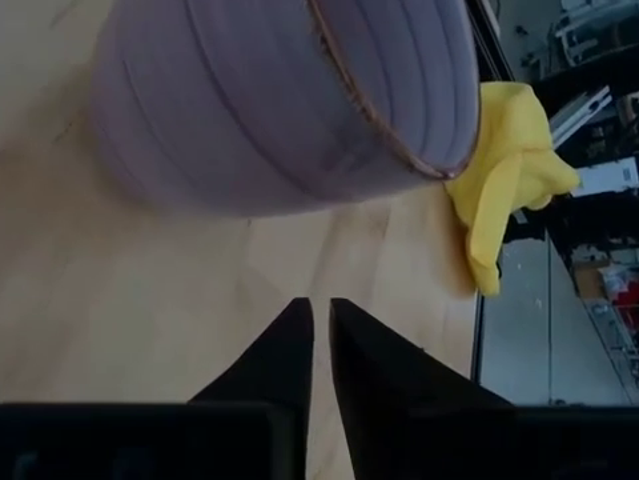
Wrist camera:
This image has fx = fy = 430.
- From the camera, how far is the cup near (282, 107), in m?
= 0.087
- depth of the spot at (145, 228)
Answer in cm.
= 15.0
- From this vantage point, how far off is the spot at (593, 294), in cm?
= 446.9
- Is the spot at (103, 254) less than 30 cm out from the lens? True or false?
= true
